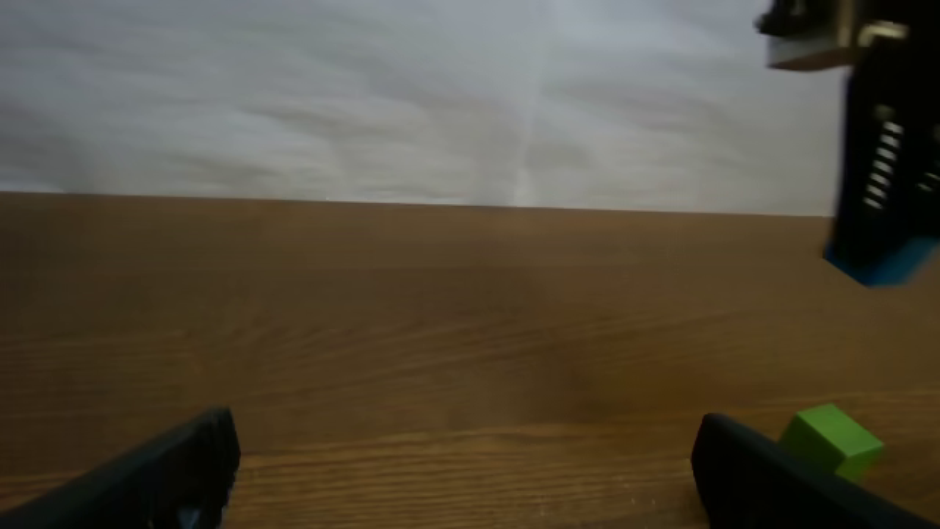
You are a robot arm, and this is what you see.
what's the in-plane offset to the greenish cube from the tool tip's line
[A] right 18.8 cm, up 11.7 cm [B] left 18.8 cm, up 11.7 cm [C] left 18.8 cm, down 11.7 cm [D] right 18.8 cm, down 11.7 cm
-> D
Still short of the greenish cube after the jaws advance 6 cm straight ahead?
[A] No [B] Yes
-> B
